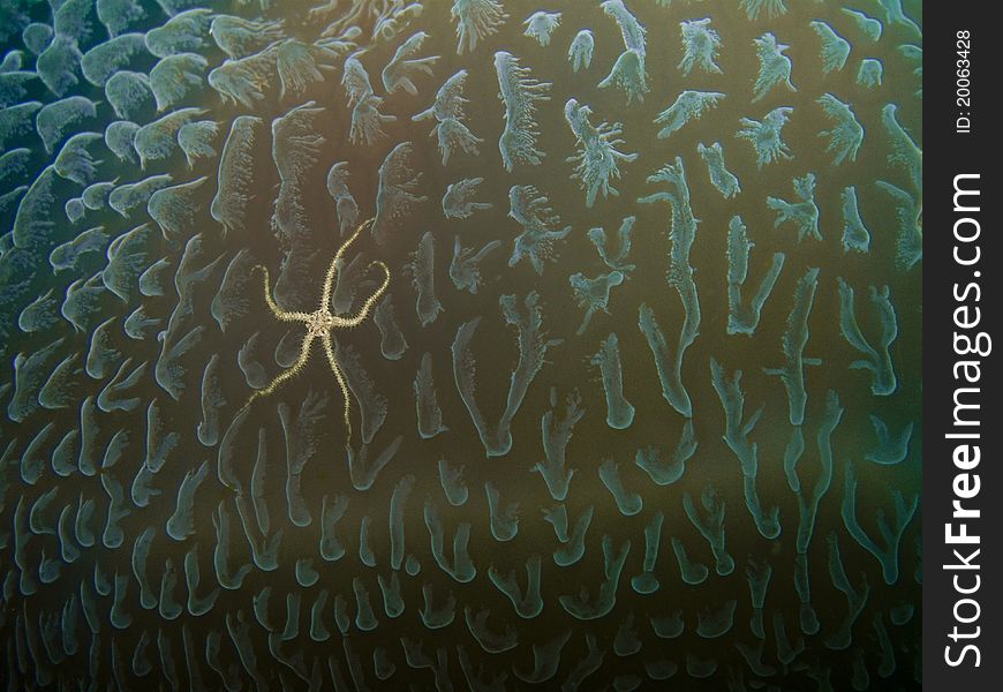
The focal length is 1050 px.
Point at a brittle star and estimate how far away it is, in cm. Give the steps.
Location: (322, 323)
Endpoints: (246, 406), (370, 219)
Span in pixels = sqrt((370 - 246)^2 + (406 - 219)^2) = 224 px
Physical span ≈ 5.0 cm
Depth = focal length * physical span / span in pixels = 1050 * 5.0 / 224 = 23.4 cm
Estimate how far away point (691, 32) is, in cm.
22.8
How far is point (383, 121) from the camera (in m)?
0.23
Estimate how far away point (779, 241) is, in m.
0.22
